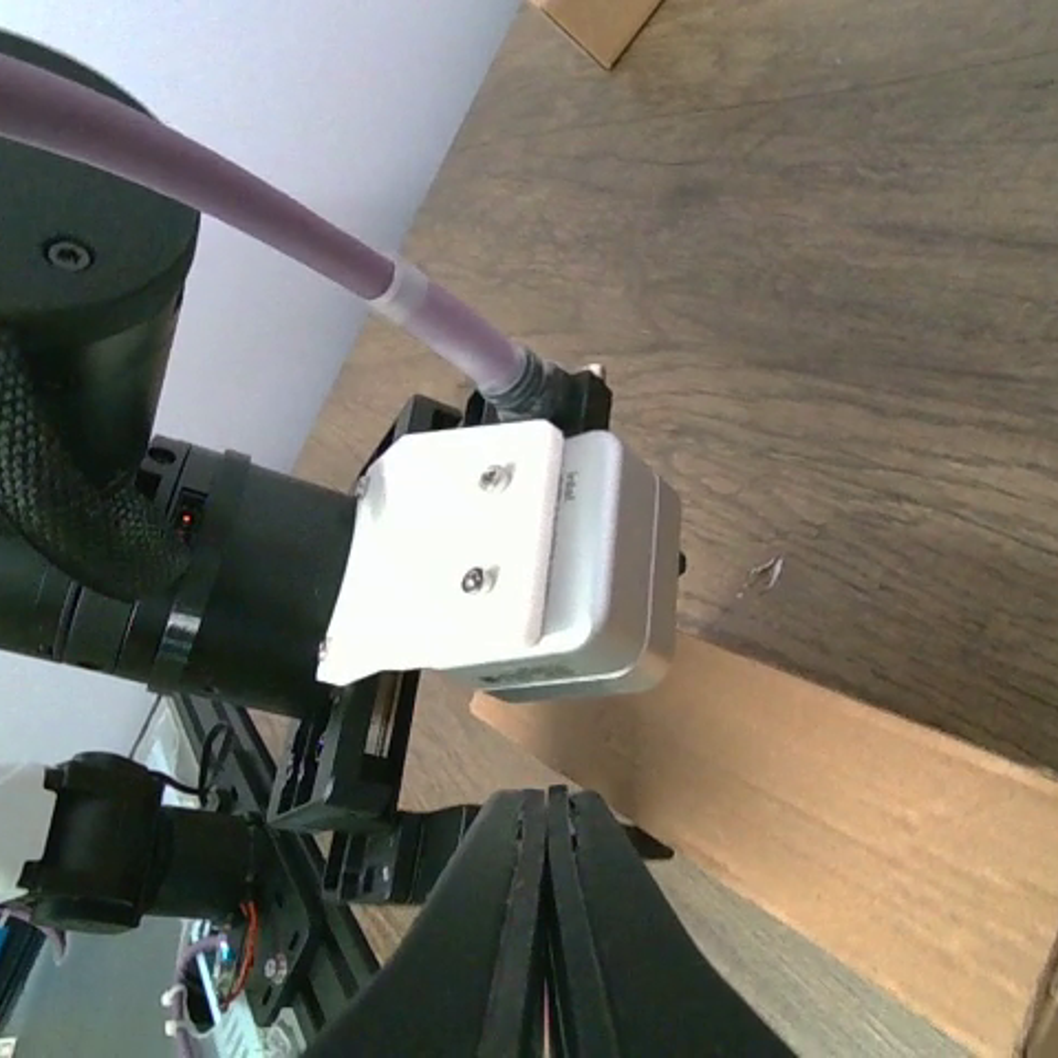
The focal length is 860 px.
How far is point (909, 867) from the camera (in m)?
0.167
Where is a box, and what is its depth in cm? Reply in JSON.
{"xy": [1052, 924], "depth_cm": 14.7}
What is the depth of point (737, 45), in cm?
46.3
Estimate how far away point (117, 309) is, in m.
0.118
